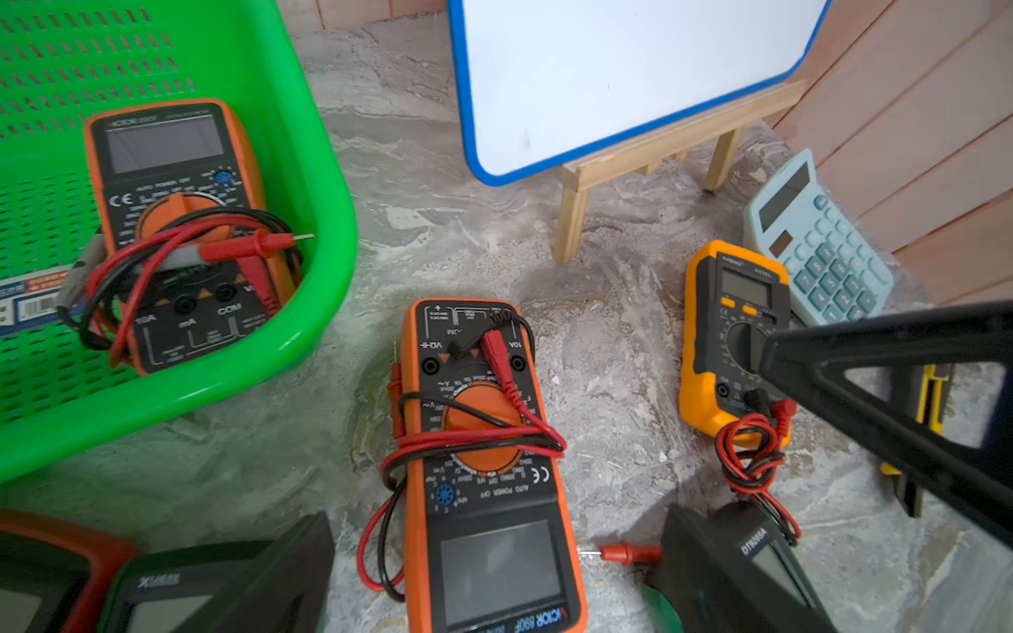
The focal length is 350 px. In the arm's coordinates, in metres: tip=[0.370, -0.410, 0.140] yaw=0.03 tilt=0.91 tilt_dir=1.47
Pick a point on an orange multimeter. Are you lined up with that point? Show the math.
Orange multimeter: pixel (490, 550)
Going straight down, the gripper lands at: (471, 512)
Gap right in the picture ≈ 0.010 m
Gap up in the picture ≈ -0.014 m
Picture right, in the arm's axes = (cos(yaw), sin(yaw)) = (cos(0.03), sin(0.03)) = (1.000, 0.030)
Picture up, in the arm's axes = (-sin(yaw), cos(yaw)) = (-0.030, 1.000)
Move = gap right × picture right + gap up × picture up = 0.010 × (1.000, 0.030) + (-0.014) × (-0.030, 1.000) = (0.010, -0.014) m
New position = tip + move = (0.370, -0.410) + (0.010, -0.014) = (0.380, -0.424) m
Distance to move = √(0.010² + (-0.014)²) = 0.017 m
Lined up (within 0.02 m)? 0.017 < 0.02, so yes
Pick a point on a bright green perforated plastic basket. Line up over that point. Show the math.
Bright green perforated plastic basket: pixel (89, 56)
Going straight down, the gripper lands at: (471, 512)
Gap right in the picture ≈ -0.239 m
Gap up in the picture ≈ 0.233 m
Picture right, in the arm's axes = (cos(yaw), sin(yaw)) = (cos(0.03), sin(0.03)) = (1.000, 0.030)
Picture up, in the arm's axes = (-sin(yaw), cos(yaw)) = (-0.030, 1.000)
Move = gap right × picture right + gap up × picture up = -0.239 × (1.000, 0.030) + 0.233 × (-0.030, 1.000) = (-0.246, 0.226) m
New position = tip + move = (0.370, -0.410) + (-0.246, 0.226) = (0.124, -0.184) m
Distance to move = √((-0.246)² + 0.226²) = 0.334 m
Lined up before the move (within 0.02 m)? 0.334 ≥ 0.02, so no
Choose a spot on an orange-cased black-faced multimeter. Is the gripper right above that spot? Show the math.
Orange-cased black-faced multimeter: pixel (736, 284)
Going straight down, the gripper lands at: (471, 512)
Gap right in the picture ≈ 0.196 m
Gap up in the picture ≈ 0.142 m
Picture right, in the arm's axes = (cos(yaw), sin(yaw)) = (cos(0.03), sin(0.03)) = (1.000, 0.030)
Picture up, in the arm's axes = (-sin(yaw), cos(yaw)) = (-0.030, 1.000)
Move = gap right × picture right + gap up × picture up = 0.196 × (1.000, 0.030) + 0.142 × (-0.030, 1.000) = (0.192, 0.148) m
New position = tip + move = (0.370, -0.410) + (0.192, 0.148) = (0.562, -0.262) m
Distance to move = √(0.192² + 0.148²) = 0.242 m
Lined up (within 0.02 m)? 0.242 ≥ 0.02, so no
